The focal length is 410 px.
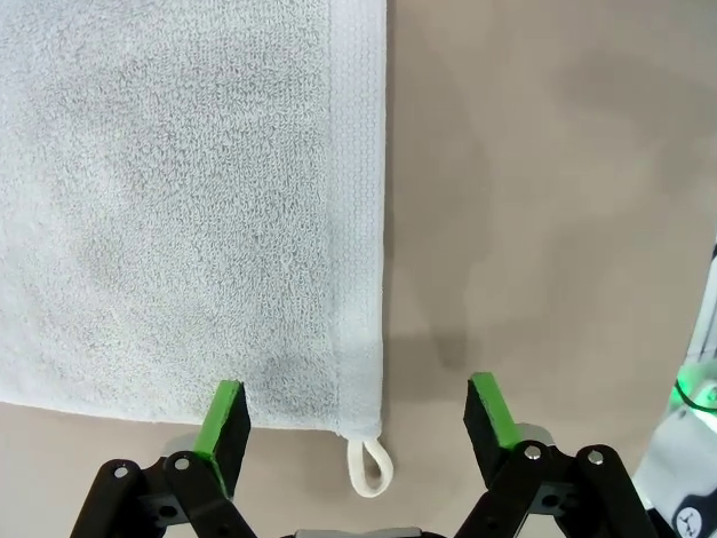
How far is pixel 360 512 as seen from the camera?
18.4cm

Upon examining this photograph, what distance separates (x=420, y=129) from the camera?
0.417ft

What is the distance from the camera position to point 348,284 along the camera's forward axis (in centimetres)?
14.4

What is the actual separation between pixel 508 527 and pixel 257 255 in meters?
0.112

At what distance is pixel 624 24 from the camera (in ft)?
0.369

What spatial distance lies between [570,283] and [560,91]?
0.072 metres

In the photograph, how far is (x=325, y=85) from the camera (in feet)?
0.400

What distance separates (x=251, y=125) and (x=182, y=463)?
4.03 inches

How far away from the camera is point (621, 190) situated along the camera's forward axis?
134 mm

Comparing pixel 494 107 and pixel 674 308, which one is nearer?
pixel 494 107

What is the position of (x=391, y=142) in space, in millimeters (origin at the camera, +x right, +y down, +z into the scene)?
(11, -40, 128)

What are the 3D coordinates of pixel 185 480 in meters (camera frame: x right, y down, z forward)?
(-0.042, 0.051, 0.086)

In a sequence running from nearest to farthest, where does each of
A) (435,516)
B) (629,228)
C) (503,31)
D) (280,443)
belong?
(503,31) < (629,228) < (280,443) < (435,516)

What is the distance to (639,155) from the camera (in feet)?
0.424

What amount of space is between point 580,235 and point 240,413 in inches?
5.35

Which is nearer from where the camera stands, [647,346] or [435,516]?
[647,346]

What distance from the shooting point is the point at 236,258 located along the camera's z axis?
140mm

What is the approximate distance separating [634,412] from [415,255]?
0.484ft

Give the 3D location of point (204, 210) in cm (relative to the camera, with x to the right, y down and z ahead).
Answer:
(-5.2, -2.0, 13.4)

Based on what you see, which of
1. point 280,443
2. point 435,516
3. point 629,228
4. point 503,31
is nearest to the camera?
point 503,31

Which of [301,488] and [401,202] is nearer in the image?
[401,202]

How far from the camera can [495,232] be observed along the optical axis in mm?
139

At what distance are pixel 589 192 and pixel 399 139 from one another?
0.239 ft
